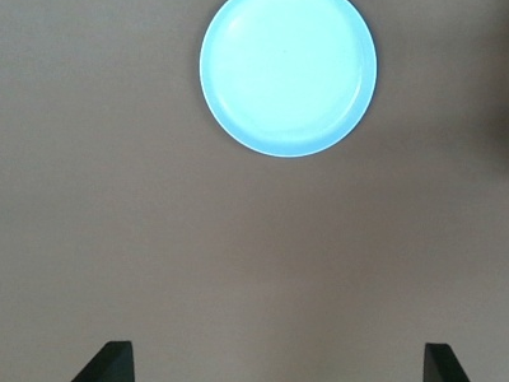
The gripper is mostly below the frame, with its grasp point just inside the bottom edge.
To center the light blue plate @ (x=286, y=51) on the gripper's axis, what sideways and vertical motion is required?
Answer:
Left: 14 mm / up: 171 mm.
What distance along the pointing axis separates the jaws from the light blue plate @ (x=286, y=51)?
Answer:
Approximately 375 mm.
